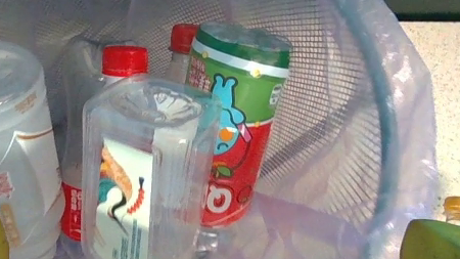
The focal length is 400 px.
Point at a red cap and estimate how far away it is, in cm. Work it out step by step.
Pixel: (123, 60)
Opposite edges: (102, 60), (147, 60)
Span in the image = 147 − 102 = 45 px
Real span ≈ 2.9 cm
Distance from the camera = focal length × real span ÷ span in the image = 400 × 2.9 ÷ 45 = 25.8 cm
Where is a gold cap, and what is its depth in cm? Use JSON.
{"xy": [455, 204], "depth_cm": 42.9}
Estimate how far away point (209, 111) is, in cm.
20.7
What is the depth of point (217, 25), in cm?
24.4
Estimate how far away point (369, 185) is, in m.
0.165
